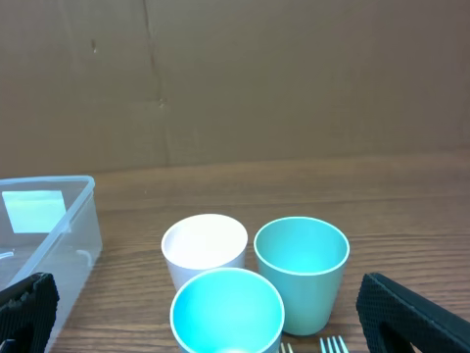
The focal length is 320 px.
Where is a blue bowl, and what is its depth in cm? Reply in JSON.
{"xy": [228, 305], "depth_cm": 25.2}
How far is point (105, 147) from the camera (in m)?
0.629
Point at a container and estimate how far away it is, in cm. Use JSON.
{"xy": [4, 229], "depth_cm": 42.3}
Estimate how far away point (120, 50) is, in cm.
54.9
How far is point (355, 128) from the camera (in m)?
0.590
